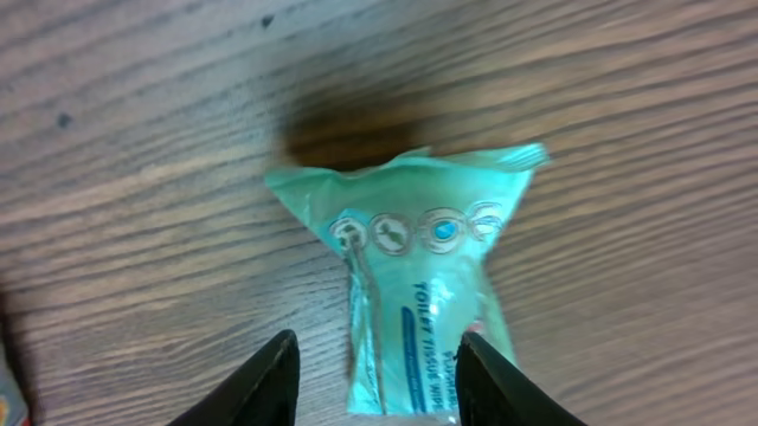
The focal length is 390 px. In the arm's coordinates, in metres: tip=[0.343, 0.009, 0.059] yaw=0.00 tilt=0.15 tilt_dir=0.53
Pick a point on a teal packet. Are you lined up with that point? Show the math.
Teal packet: pixel (409, 214)
Where the gripper would land: (363, 293)
Gap right in the image ≈ 0.013 m
Gap up in the image ≈ 0.025 m
Image right, in the arm's axes = (cos(yaw), sin(yaw)) = (cos(0.00), sin(0.00)) = (1.000, 0.000)
Image up, in the arm's axes = (-sin(yaw), cos(yaw)) = (0.000, 1.000)
Move = gap right × image right + gap up × image up = 0.013 × (1.000, 0.000) + 0.025 × (0.000, 1.000) = (0.013, 0.025) m
Target = tip + move = (0.343, 0.009) + (0.013, 0.025) = (0.356, 0.034) m
Length of the move = √(0.013² + 0.025²) = 0.028 m
Lined up (within 0.02 m)? 0.028 ≥ 0.02, so no
